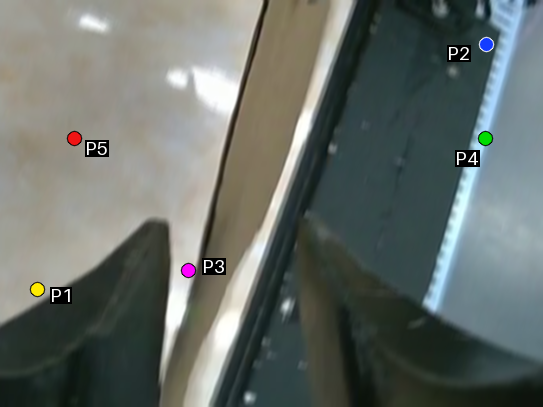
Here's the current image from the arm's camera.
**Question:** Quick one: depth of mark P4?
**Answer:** About 51.2 centimeters.

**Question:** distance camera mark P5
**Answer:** About 39.1 centimeters.

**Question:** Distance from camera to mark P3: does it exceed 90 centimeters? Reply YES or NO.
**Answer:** NO.

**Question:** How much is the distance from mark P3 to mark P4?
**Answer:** About 26.7 centimeters.

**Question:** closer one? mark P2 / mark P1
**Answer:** Mark P1.

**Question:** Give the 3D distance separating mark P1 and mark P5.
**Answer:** About 9.9 centimeters.

